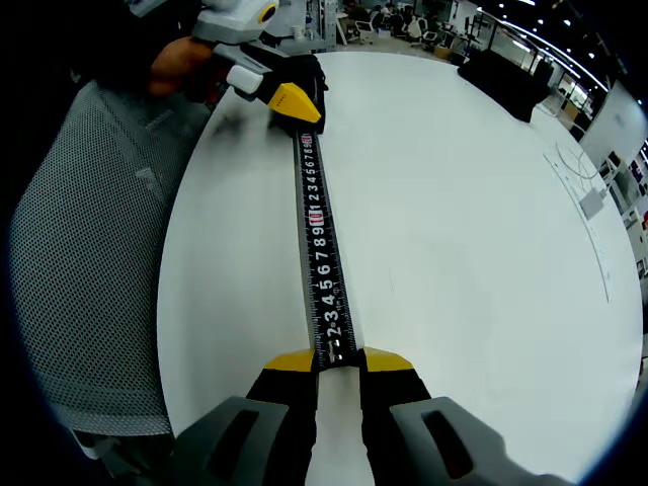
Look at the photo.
the point at <228, 111> depth:
262 mm
depth separation the blade near <322, 254> to the point at <186, 141>:
89 mm
distance from camera to the point at <479, 252>:
151 mm
front-most of the point at <370, 212>, the point at <492, 109>:
the point at <370, 212>
the blade near <322, 254> to the point at <255, 310> dist:
61 mm
the point at <413, 240> z-depth:
157 mm
range to the point at <255, 310>:
139 mm
